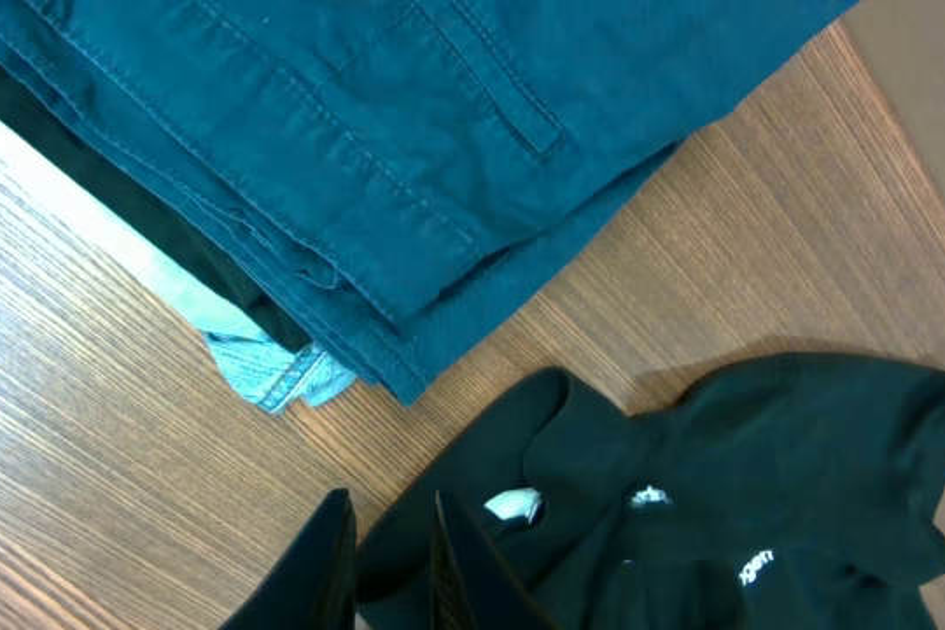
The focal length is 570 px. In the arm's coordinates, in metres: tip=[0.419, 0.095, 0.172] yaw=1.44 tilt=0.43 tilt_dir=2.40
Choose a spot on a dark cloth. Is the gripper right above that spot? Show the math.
Dark cloth: at (795, 455)
Spot straight below the gripper: (304, 360)
Error right in the image ≈ 0.311 m
Error up in the image ≈ -0.079 m
Image right, in the arm's axes = (cos(yaw), sin(yaw)) = (cos(1.44), sin(1.44)) = (0.130, 0.991)
Image up, in the arm's axes = (-sin(yaw), cos(yaw)) = (-0.991, 0.130)
Move = error right · image right + error up · image up = 0.311 · (0.130, 0.991) + (-0.079) · (-0.991, 0.130) = (0.119, 0.298) m
Goal = tip + move = (0.419, 0.095) + (0.119, 0.298) = (0.538, 0.393) m
Length of the move = √(0.119² + 0.298²) = 0.321 m
Lined up (within 0.02 m)? 0.321 ≥ 0.02, so no
